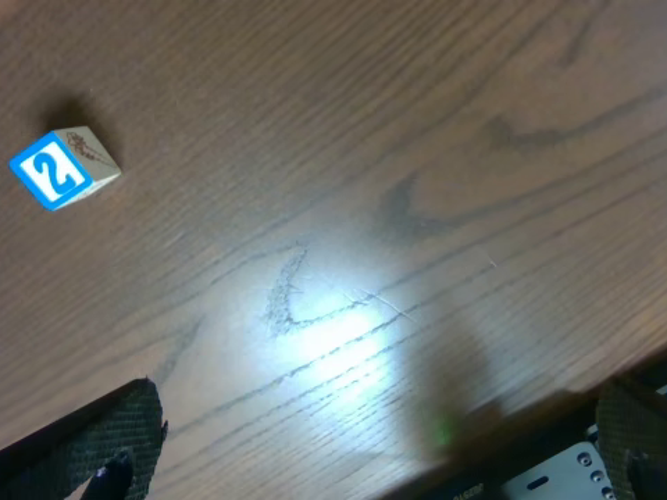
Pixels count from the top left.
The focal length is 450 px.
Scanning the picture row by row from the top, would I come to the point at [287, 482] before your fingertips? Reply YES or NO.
NO.
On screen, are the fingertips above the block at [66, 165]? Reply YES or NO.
NO.
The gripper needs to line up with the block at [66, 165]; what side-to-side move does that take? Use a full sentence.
The lateral shift required before the jaws line up with the block at [66, 165] is 0.149 m to the left.
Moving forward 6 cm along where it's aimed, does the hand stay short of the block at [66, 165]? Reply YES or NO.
YES
